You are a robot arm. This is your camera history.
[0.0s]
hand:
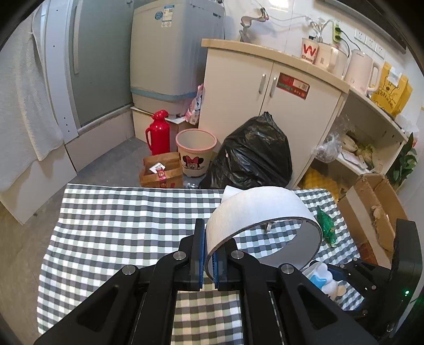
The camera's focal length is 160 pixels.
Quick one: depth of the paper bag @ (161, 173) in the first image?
about 68.0cm
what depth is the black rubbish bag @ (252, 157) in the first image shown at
about 73.2cm
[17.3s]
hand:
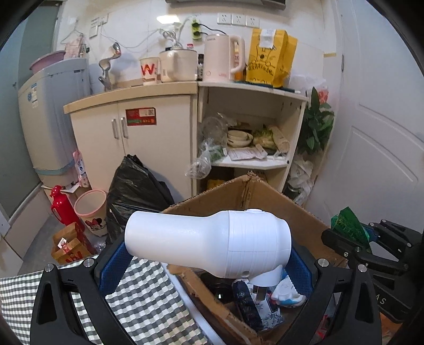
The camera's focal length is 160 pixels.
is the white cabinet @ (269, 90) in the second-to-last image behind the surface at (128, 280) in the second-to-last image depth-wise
yes
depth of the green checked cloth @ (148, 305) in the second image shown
about 20.6cm
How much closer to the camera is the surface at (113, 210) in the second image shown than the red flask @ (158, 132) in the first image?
16.2cm
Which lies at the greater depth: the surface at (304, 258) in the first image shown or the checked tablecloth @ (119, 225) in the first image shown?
the checked tablecloth @ (119, 225) in the first image shown
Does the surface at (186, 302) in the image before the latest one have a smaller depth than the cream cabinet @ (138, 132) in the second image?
yes
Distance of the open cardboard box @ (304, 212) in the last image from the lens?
about 26.4cm
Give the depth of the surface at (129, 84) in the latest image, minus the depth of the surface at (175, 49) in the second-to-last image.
24.2cm
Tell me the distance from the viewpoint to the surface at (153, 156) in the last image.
about 72.8cm
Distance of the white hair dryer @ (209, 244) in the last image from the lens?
about 8.2cm
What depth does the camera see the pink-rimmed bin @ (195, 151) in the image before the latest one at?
about 85.3cm
